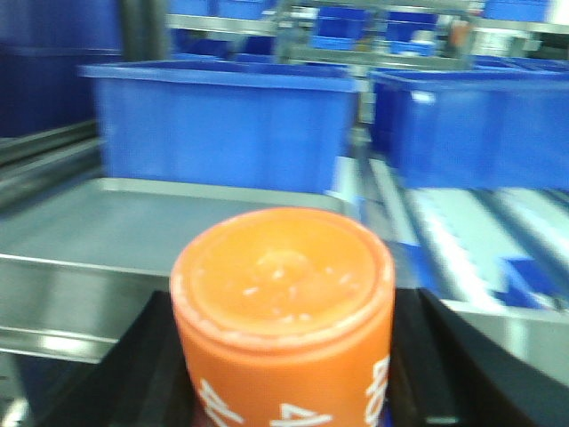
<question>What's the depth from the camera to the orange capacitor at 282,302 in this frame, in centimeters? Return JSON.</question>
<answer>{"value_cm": 8.1}</answer>
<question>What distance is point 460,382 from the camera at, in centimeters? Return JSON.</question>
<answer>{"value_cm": 8.6}</answer>
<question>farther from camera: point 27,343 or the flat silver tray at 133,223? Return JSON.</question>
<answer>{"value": "flat silver tray at 133,223"}</answer>
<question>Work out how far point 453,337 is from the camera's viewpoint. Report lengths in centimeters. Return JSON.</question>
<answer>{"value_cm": 9.1}</answer>
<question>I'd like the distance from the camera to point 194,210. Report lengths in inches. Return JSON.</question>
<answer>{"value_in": 21.4}</answer>
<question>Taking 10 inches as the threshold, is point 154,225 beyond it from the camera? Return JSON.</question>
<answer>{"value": true}</answer>
